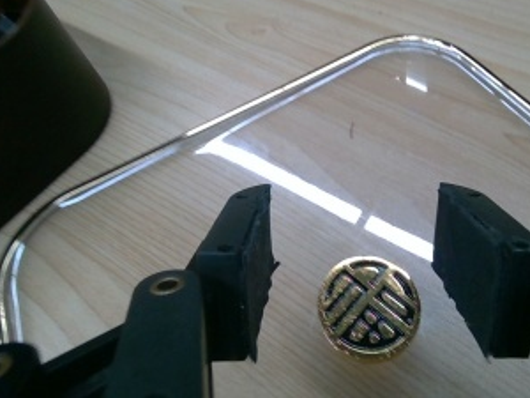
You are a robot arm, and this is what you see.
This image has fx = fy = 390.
Query: Width of the gold coin please.
1) 3.2 cm
2) 1.7 cm
Result: 1
